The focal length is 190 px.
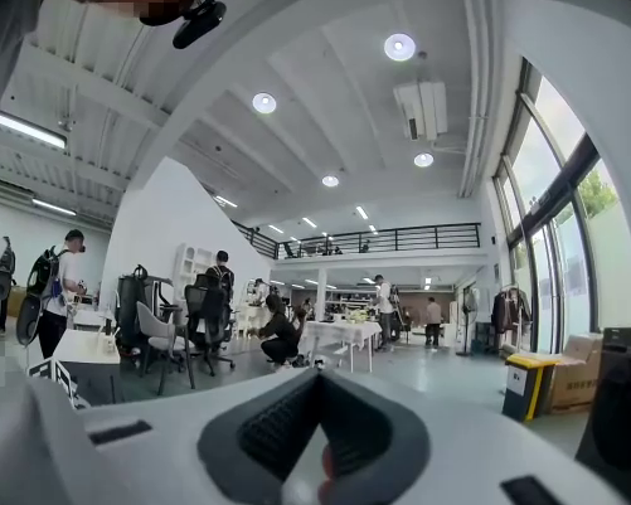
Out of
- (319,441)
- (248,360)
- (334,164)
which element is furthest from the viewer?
(334,164)

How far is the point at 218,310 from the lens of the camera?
6.536ft

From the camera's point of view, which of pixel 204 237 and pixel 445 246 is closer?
pixel 204 237

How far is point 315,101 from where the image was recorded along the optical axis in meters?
4.328

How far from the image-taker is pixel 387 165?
6091mm

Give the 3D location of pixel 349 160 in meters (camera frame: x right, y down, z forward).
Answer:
(1.133, -3.161, 6.227)

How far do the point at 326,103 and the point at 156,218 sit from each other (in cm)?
470.1

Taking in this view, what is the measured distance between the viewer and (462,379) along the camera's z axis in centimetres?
182.8

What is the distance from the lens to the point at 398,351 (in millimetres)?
3755

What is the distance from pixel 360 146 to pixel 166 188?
532.3 cm

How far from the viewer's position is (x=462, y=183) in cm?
460.6

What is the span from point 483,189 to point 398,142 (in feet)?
8.901

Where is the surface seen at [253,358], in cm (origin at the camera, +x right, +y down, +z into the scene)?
(-99.6, 165.4, 265.7)

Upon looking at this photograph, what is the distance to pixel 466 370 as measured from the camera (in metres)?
2.159

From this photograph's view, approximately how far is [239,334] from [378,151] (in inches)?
264.14

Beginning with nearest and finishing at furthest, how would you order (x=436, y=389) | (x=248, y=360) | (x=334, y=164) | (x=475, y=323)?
(x=436, y=389)
(x=248, y=360)
(x=475, y=323)
(x=334, y=164)

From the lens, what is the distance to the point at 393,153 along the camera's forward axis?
5484mm

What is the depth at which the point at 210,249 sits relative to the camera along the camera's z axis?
161.13 inches

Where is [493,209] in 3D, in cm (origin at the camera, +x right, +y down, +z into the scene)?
(426.7, -117.7, 359.3)

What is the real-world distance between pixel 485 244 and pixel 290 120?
6.356 meters

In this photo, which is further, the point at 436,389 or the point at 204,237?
the point at 204,237

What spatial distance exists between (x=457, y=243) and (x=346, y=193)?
4072 millimetres

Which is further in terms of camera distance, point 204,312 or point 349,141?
point 349,141
